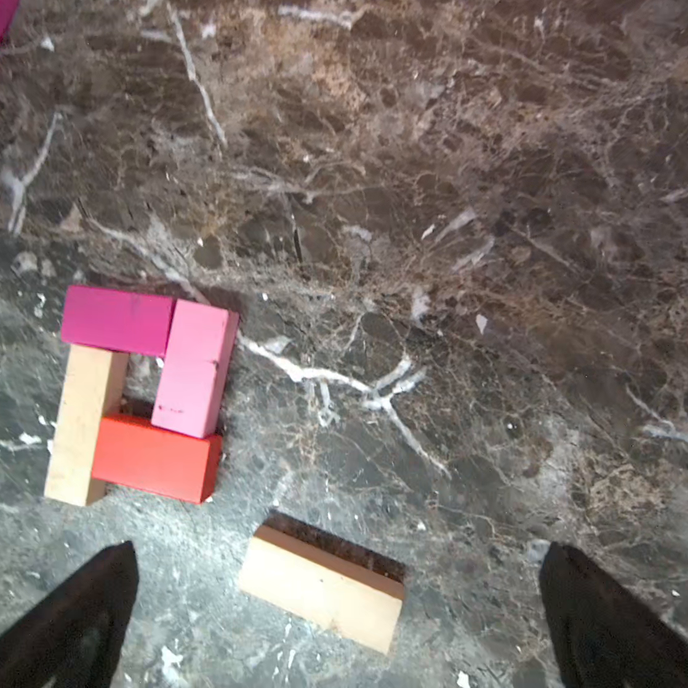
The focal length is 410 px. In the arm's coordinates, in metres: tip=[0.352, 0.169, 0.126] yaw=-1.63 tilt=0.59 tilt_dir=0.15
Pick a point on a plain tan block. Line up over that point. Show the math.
Plain tan block: at (313, 584)
Where the gripper would land: (369, 466)
Error right in the image ≈ -0.025 m
Error up in the image ≈ -0.049 m
Image right, in the arm's axes = (cos(yaw), sin(yaw)) = (cos(-1.63), sin(-1.63)) = (-0.059, -0.998)
Image up, in the arm's axes = (-sin(yaw), cos(yaw)) = (0.998, -0.059)
Move = error right · image right + error up · image up = -0.025 · (-0.059, -0.998) + (-0.049) · (0.998, -0.059) = (-0.047, 0.028) m
New position = tip + move = (0.352, 0.169) + (-0.047, 0.028) = (0.305, 0.197) m
Length of the move = √((-0.047)² + 0.028²) = 0.055 m
Lined up before moving (within 0.02 m)? 0.055 ≥ 0.02, so no
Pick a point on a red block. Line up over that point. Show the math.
Red block: at (149, 458)
Where the gripper would land: (369, 466)
Error right in the image ≈ -0.108 m
Error up in the image ≈ 0.003 m
Image right, in the arm's axes = (cos(yaw), sin(yaw)) = (cos(-1.63), sin(-1.63)) = (-0.059, -0.998)
Image up, in the arm's axes = (-sin(yaw), cos(yaw)) = (0.998, -0.059)
Move = error right · image right + error up · image up = -0.108 · (-0.059, -0.998) + 0.003 · (0.998, -0.059) = (0.009, 0.108) m
New position = tip + move = (0.352, 0.169) + (0.009, 0.108) = (0.361, 0.277) m
Length of the move = √(0.009² + 0.108²) = 0.108 m
Lined up before moving (within 0.02 m)? 0.108 ≥ 0.02, so no
